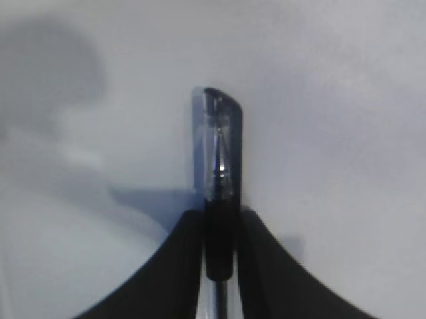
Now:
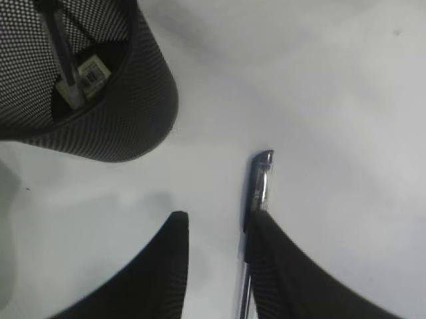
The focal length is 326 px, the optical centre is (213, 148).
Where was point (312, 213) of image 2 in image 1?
[21, 109]
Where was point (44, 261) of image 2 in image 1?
out of view
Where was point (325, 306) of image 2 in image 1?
on the gripper
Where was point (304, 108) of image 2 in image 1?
out of view
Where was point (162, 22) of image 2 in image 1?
out of view
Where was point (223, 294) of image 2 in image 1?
out of view
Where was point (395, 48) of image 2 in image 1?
out of view
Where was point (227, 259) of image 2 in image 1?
out of view
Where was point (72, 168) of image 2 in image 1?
out of view
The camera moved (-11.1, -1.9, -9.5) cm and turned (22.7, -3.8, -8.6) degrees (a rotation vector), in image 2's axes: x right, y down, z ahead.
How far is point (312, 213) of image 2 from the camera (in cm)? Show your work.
In image 1: (21, 109)
Lens distortion: small
Corrected for the turn = (21, 109) rotated by (-22.7, 3.8, 8.6) degrees = (45, 212)
Parallax in x = 45 - 312 = -267 px
Pixels from centre = 45 - 213 = -168 px
Depth = (focal length × move right - pixels from centre × move ahead) / parallax = (326 × (-11.1) - (-168) × (-9.5)) / (-267) = (-3618.6 - 1596) / (-267) = -5214.6 / (-267) = 19.5 cm
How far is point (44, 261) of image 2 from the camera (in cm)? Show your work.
In image 1: out of view, so can't triangulate
Depth by eye ≈ 19.8 cm
